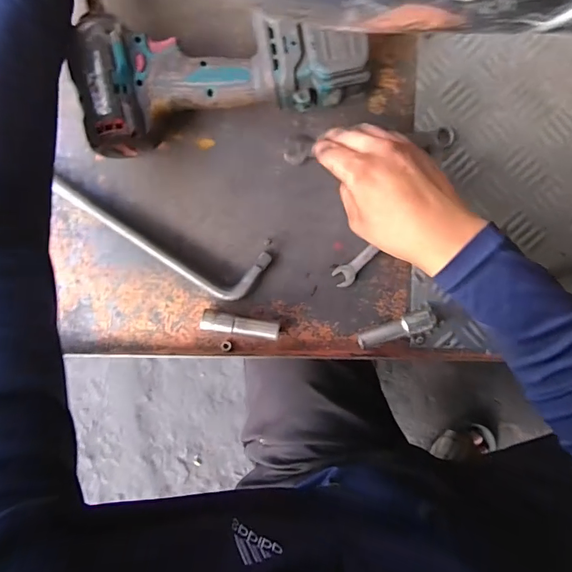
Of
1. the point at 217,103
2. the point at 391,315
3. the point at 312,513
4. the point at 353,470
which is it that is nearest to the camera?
the point at 312,513

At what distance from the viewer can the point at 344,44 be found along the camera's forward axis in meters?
0.332

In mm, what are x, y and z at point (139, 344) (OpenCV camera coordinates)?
(-152, 60, 434)

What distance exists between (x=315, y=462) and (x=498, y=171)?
38.9 centimetres

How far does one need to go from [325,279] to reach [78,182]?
0.269 meters

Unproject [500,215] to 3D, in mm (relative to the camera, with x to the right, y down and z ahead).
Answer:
(206, -68, 403)

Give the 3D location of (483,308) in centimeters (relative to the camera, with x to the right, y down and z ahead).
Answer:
(14.0, 1.6, 29.9)

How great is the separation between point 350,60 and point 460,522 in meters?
0.749

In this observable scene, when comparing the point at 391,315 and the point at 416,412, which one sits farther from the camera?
the point at 416,412

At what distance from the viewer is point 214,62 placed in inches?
14.47

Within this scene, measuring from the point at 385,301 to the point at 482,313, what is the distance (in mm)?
122

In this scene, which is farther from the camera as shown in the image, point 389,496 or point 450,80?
point 389,496

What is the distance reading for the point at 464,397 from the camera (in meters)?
0.830

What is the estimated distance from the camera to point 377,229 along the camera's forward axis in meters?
0.323

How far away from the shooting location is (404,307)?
0.415 m

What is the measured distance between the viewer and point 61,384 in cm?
28.7

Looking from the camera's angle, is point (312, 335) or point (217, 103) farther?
point (312, 335)

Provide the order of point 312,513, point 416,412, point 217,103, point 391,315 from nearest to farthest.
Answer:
1. point 312,513
2. point 217,103
3. point 391,315
4. point 416,412

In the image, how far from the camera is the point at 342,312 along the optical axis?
16.62 inches

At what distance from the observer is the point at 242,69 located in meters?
0.364

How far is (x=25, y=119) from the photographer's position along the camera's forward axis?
1.001 feet

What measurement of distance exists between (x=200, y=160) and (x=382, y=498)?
15.68 inches

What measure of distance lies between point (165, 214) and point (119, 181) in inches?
2.28
